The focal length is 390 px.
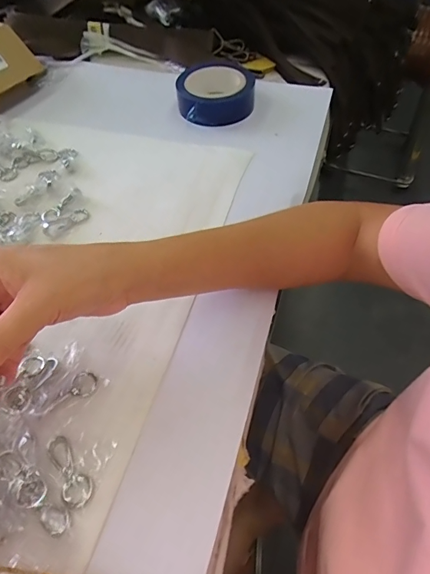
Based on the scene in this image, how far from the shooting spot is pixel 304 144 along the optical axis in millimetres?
571

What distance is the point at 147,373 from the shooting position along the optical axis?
0.350m

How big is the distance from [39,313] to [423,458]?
281mm

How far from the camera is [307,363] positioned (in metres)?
0.590

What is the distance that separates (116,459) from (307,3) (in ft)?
2.539

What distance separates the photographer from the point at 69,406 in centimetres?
33.4

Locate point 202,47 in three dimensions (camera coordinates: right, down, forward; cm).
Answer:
(-2.2, -41.5, 68.0)

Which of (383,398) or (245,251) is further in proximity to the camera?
(383,398)

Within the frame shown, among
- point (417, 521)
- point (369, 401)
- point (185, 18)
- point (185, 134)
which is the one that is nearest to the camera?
point (417, 521)

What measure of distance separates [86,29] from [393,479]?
832 millimetres

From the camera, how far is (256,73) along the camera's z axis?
2.190ft

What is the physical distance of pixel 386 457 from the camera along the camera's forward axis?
319 millimetres

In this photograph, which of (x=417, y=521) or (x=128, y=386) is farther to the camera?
(x=128, y=386)

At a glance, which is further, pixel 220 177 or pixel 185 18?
pixel 185 18

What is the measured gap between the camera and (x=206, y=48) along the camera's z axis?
0.682m

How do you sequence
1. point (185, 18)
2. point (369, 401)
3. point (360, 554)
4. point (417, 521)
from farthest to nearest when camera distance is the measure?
1. point (185, 18)
2. point (369, 401)
3. point (360, 554)
4. point (417, 521)

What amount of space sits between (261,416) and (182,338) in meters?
0.266

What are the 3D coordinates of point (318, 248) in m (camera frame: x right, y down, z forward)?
(0.097, -0.035, 0.365)

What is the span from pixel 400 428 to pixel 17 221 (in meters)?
0.453

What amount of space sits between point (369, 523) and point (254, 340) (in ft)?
0.546

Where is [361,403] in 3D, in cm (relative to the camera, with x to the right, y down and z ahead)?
(19.4, 15.5, 52.2)

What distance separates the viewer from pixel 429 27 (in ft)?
4.273

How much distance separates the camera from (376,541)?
29.0 cm
